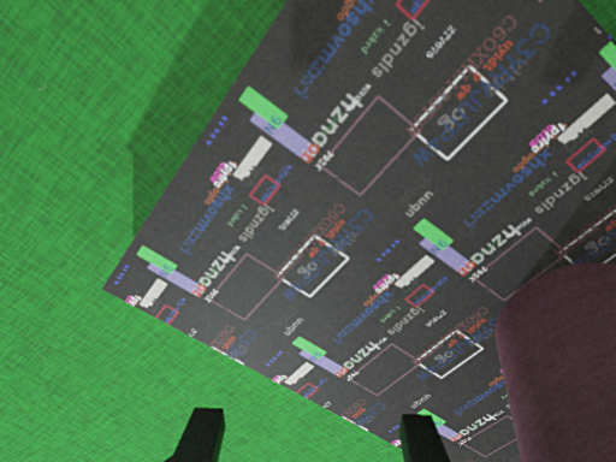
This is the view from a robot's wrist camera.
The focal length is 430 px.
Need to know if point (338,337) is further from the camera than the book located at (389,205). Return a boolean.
True
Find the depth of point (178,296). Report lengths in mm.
That's 166mm.
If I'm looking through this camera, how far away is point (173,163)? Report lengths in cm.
Roughly 16.3cm.
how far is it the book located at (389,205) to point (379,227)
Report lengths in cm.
Best guess: 0.9cm.
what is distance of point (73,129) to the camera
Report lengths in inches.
The depth is 6.2in.
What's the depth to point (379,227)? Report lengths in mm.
About 146mm from the camera.
